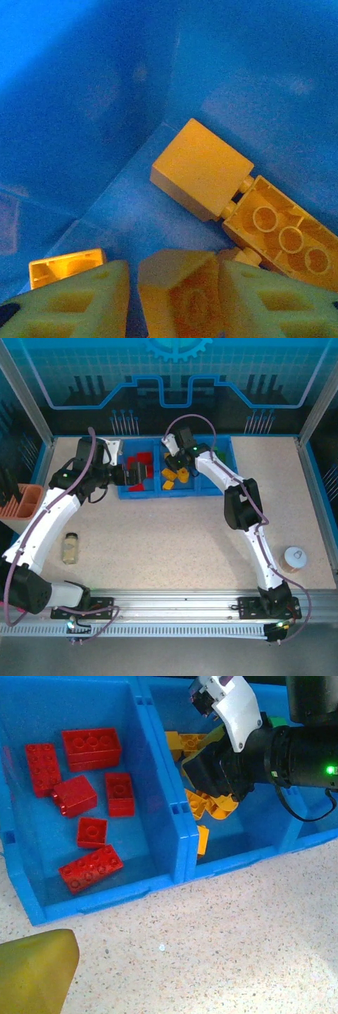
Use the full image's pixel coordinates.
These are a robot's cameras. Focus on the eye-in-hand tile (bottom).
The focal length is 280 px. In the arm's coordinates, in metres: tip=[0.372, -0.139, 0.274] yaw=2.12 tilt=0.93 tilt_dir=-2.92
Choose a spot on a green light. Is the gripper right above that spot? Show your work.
Green light: pixel (329, 769)
Going straight down, the gripper lands at: (123, 952)
Error right in the image ~ 0.127 m
Error up in the image ~ 0.143 m
Image right, in the arm's axes = (cos(yaw), sin(yaw)) = (cos(2.12), sin(2.12)) = (-0.522, 0.853)
Image up, in the arm's axes = (-sin(yaw), cos(yaw)) = (-0.853, -0.522)
Move = error right * image right + error up * image up = 0.127 * (-0.522, 0.853) + 0.143 * (-0.853, -0.522) = (-0.188, 0.034) m
Goal = tip + move = (0.372, -0.139) + (-0.188, 0.034) = (0.184, -0.105) m
Distance to move = sqrt((-0.188)**2 + 0.034**2) = 0.191 m
Lined up (within 0.02 m)? 0.191 >= 0.02, so no
